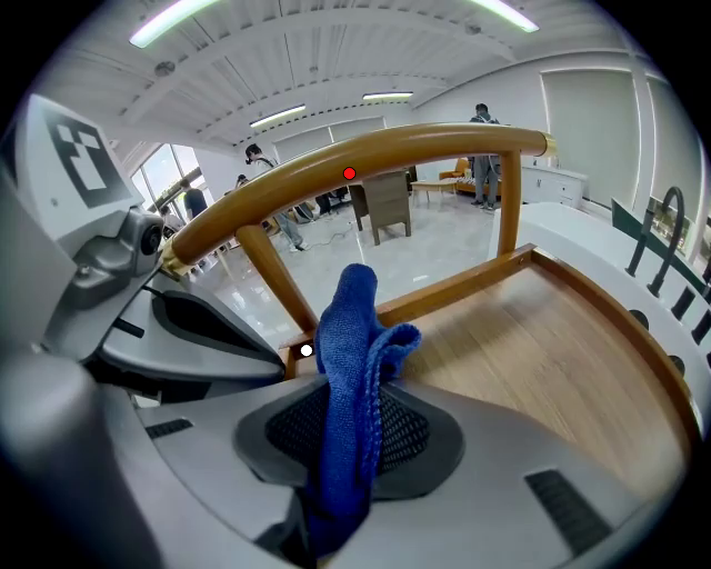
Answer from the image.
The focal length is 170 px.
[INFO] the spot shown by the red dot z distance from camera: 8.7 cm
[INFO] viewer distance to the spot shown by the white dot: 14.4 cm
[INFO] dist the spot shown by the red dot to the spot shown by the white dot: 13.9 cm
